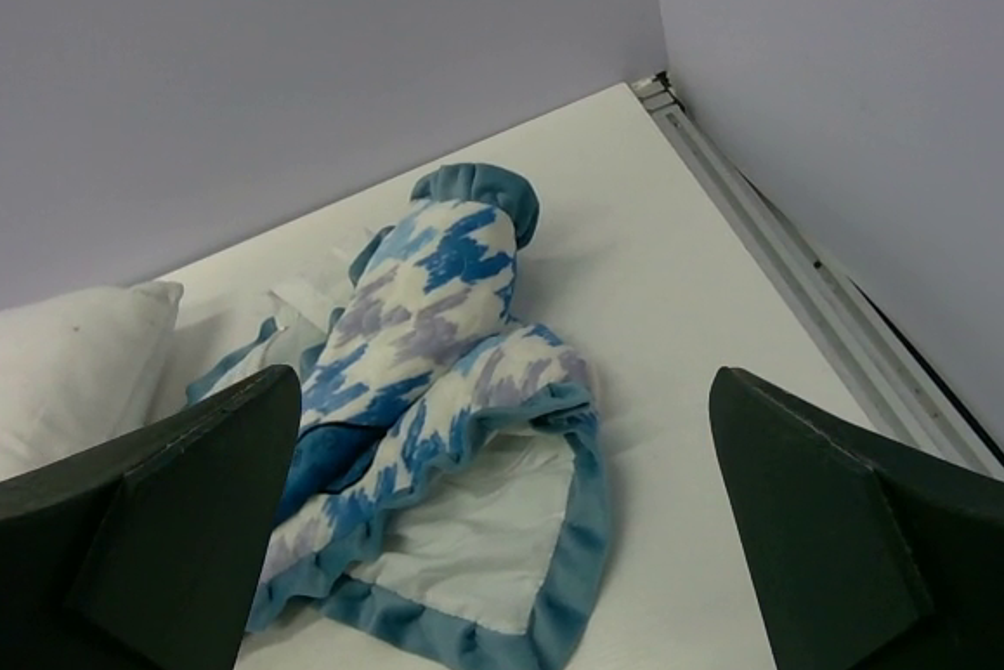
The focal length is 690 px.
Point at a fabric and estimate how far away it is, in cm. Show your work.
Location: (470, 571)
Edges: (414, 649), (518, 178)
Size in the image = √((518 - 414)² + (649 - 178)²) = 482 px
Actual size ≈ 36.6 cm
Distance from the camera = focal length × actual size / size in the image = 690 × 36.6 / 482 = 52.4 cm
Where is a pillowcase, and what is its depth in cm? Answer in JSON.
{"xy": [54, 377], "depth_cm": 58.8}
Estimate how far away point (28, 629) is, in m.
0.069
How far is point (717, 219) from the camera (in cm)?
65.3
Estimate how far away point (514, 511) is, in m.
0.511
